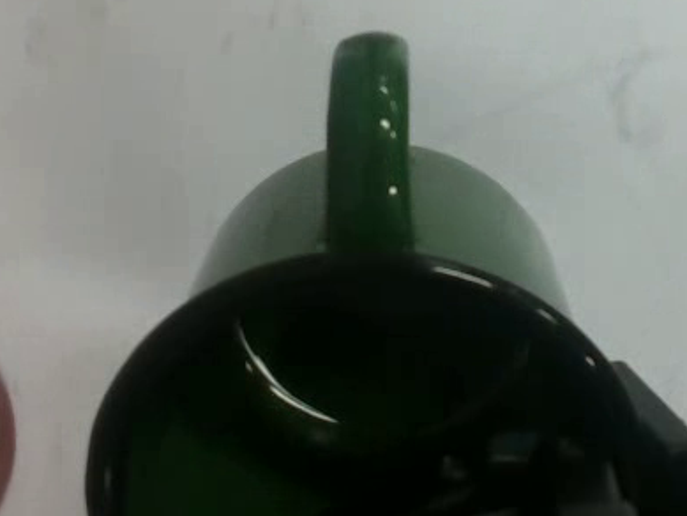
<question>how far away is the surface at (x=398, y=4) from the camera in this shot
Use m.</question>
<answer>0.356 metres.</answer>
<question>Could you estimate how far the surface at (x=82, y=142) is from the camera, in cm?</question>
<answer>35.9 centimetres from the camera.</answer>
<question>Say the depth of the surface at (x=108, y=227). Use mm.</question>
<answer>That's 356 millimetres.</answer>
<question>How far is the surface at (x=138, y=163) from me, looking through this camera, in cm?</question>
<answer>35.7 centimetres, roughly.</answer>
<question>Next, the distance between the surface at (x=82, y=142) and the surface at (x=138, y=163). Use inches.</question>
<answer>About 0.8 inches.</answer>
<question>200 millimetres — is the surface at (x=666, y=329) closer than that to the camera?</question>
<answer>Nope</answer>
